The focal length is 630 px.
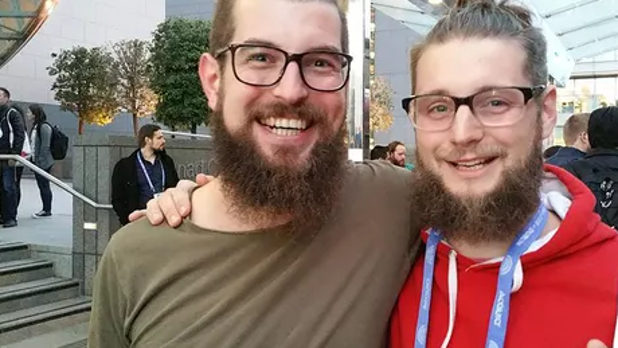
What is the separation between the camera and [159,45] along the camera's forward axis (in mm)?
20647

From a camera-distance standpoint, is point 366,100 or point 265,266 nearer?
point 265,266

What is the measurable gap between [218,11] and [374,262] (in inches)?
31.3

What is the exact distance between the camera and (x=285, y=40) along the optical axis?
1570 mm

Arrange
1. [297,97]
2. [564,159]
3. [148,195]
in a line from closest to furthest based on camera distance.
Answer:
1. [297,97]
2. [564,159]
3. [148,195]

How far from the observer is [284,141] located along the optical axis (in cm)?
162

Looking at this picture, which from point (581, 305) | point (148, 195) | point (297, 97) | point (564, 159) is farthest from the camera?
point (148, 195)

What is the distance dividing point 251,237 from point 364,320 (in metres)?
0.35

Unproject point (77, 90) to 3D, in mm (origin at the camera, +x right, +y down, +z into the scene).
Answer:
(-9669, -3485, 26783)

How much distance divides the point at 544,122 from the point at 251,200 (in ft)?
2.53

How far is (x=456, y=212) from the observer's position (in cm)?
148

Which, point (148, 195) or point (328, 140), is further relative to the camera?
point (148, 195)

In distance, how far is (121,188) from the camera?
6.54 m

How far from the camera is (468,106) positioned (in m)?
1.46

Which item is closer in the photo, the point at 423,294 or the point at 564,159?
the point at 423,294

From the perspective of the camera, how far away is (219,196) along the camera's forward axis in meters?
1.71

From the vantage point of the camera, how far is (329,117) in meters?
1.66

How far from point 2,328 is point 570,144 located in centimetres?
528

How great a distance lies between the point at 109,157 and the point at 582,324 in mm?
6439

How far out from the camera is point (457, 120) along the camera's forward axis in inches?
57.6

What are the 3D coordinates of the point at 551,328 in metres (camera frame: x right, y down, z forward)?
(0.52, 0.33, 1.32)

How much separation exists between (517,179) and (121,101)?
27723 mm

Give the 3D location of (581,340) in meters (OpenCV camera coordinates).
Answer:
(0.57, 0.35, 1.29)
